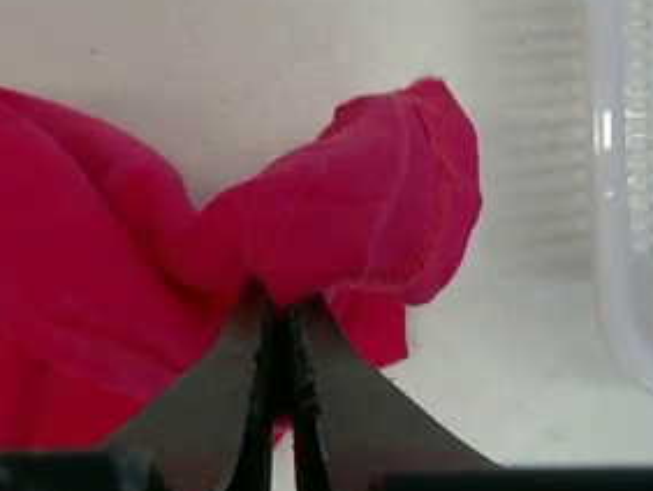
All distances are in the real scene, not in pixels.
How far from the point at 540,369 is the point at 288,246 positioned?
12.10 inches

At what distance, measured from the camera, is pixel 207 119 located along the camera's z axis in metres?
0.42

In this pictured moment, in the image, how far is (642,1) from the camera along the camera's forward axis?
0.42 metres

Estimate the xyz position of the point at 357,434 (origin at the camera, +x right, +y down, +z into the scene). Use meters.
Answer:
(0.003, 0.017, 0.086)

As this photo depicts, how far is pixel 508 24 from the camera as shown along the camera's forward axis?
1.389 feet

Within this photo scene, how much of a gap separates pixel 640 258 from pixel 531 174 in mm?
63

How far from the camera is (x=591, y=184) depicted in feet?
1.08

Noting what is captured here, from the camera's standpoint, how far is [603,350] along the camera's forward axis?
431 mm

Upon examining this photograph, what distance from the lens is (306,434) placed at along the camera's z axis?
8.6cm

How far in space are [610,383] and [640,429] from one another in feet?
0.08

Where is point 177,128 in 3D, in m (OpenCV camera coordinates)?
(-0.070, -0.055, 0.422)

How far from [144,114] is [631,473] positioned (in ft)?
1.33

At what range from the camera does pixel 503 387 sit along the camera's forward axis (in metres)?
0.43

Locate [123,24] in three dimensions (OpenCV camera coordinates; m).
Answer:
(-0.096, -0.104, 0.420)

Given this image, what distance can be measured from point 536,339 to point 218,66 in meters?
0.20

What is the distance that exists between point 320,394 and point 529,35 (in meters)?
0.36

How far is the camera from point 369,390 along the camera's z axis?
0.323 ft

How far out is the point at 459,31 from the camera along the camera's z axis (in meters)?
0.42
